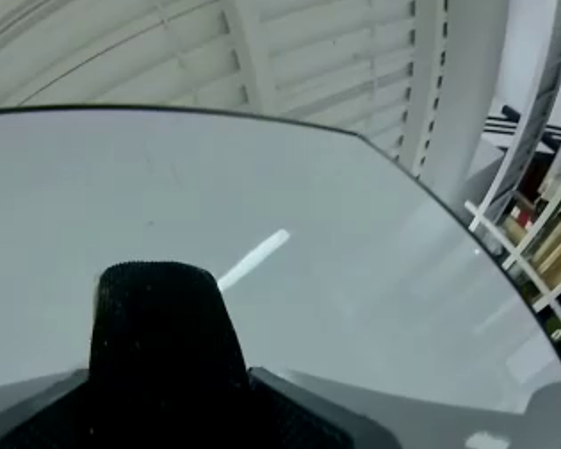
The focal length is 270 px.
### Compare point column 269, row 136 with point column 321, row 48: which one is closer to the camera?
point column 269, row 136

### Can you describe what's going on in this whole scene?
A wide, glossy pale surface with a dark rim fills most of the view, with light reflecting off it. A dark piece juts up from the bottom edge, and white ribbed panels run across the top. On the right, white crossing bars stand in front of a jumble of coloured items.

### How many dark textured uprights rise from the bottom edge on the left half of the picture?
Just one

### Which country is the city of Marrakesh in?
Marrakesh is in Morocco.

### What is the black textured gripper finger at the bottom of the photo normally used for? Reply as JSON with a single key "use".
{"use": "gripping and holding objects"}

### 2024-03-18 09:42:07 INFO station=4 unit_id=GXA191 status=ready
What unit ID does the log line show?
GXA191

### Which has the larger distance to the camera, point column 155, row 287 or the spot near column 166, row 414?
point column 155, row 287

